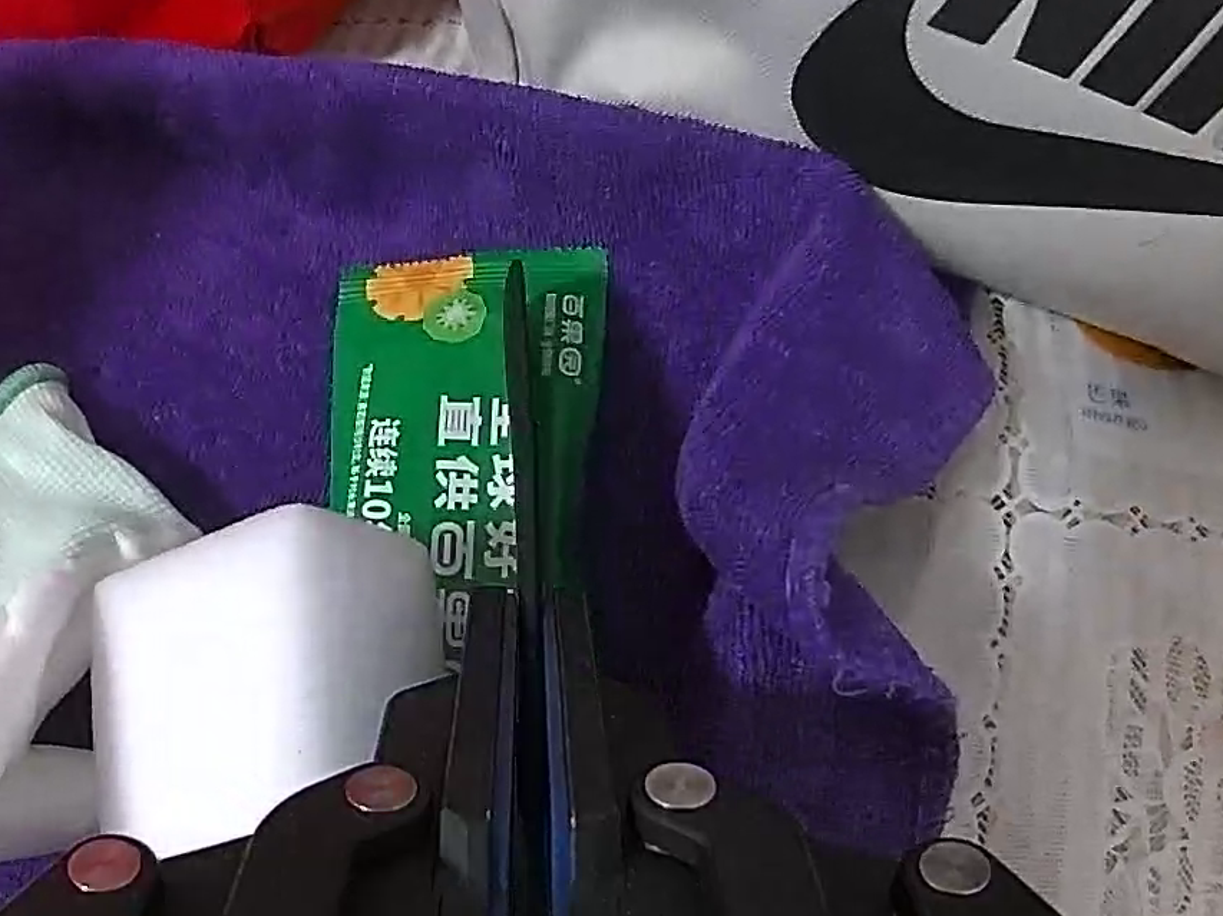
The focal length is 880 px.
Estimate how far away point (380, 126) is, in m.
0.172
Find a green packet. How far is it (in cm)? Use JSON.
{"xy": [423, 456], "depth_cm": 15.3}
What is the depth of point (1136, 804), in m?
0.114
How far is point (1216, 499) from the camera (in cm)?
13.9
